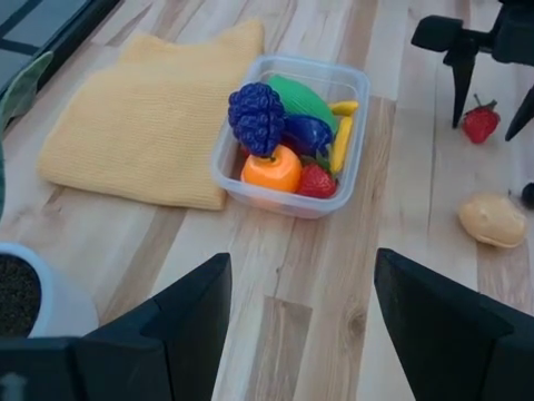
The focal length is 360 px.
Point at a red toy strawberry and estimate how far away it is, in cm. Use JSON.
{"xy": [481, 121], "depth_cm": 37.1}
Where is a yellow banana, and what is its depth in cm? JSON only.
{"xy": [339, 146], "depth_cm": 33.4}
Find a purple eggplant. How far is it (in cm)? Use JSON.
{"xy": [307, 135], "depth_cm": 32.1}
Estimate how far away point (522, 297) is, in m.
0.300
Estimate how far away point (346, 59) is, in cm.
45.8
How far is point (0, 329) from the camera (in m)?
0.212
